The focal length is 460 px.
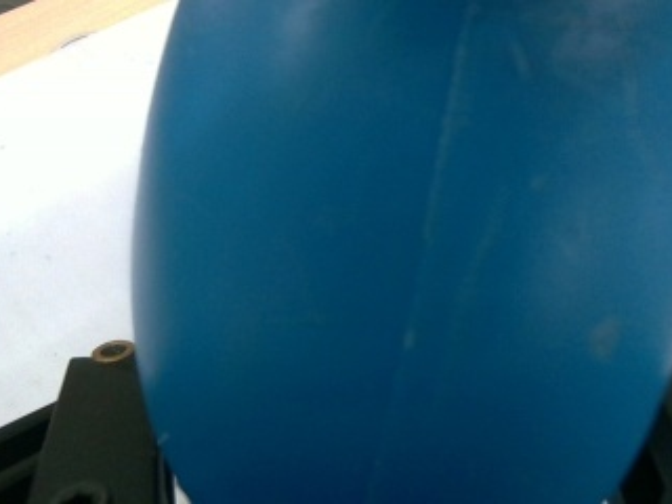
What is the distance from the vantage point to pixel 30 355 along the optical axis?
0.185m

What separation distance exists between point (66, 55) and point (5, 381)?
19.8 cm

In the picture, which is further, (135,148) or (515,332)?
(135,148)

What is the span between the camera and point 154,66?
268 millimetres

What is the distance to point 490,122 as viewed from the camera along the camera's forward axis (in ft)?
0.150

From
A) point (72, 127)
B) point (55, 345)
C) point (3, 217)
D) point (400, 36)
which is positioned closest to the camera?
point (400, 36)

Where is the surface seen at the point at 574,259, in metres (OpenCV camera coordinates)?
(0.025, 0.001, 0.049)

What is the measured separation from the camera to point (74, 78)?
0.857 ft

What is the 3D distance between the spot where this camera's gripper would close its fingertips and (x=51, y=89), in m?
0.245

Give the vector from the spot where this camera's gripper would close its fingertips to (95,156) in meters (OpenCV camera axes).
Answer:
(-0.132, -0.058, 0.121)

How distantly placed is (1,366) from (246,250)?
18.9 cm

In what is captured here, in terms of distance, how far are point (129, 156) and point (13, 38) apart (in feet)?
0.541

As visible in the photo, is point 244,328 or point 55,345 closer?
point 244,328

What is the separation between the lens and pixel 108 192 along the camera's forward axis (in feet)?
0.737

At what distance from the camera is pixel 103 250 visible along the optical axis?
0.209m

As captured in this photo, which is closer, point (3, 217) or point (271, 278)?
point (271, 278)

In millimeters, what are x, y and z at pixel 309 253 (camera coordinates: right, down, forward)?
(-3, 0, 50)

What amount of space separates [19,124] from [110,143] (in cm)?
5.5

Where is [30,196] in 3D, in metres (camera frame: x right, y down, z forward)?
(-0.154, -0.028, 0.222)

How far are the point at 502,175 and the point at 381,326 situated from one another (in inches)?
0.80

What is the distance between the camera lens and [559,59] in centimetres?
4.5

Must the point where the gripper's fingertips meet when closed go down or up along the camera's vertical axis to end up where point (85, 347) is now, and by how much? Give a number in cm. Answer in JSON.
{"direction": "down", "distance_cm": 3.3}

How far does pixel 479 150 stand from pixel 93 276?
0.202 metres

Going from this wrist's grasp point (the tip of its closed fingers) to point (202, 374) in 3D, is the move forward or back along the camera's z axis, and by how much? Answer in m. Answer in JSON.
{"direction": "back", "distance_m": 0.058}

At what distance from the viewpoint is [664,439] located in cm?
6.5

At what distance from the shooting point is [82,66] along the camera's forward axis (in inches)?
10.49

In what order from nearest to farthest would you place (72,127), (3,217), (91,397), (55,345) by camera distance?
(91,397)
(55,345)
(3,217)
(72,127)
